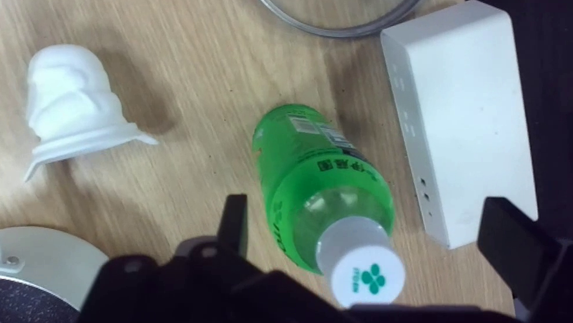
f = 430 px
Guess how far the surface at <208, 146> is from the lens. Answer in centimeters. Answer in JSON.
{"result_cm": 36.7}
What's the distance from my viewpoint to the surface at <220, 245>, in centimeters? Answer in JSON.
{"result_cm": 11.9}
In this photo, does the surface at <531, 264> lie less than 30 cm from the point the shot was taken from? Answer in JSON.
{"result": true}
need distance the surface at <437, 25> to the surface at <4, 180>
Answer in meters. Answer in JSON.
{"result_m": 0.364}
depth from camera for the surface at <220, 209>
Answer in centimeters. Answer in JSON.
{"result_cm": 38.5}
